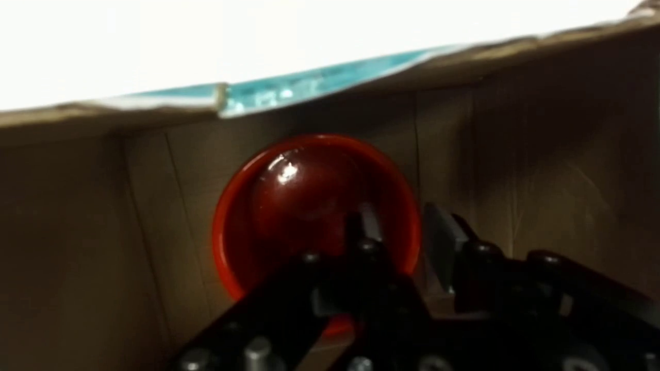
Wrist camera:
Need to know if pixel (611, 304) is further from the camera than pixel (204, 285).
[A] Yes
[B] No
B
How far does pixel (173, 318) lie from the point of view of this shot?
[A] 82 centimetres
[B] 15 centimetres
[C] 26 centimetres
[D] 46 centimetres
C
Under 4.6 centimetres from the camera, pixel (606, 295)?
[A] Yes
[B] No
B
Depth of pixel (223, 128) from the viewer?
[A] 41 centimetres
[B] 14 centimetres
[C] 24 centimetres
C
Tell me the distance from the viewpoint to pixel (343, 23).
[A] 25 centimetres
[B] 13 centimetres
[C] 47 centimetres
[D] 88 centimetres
A
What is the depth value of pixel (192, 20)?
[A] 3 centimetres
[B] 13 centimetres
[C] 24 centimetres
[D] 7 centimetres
C
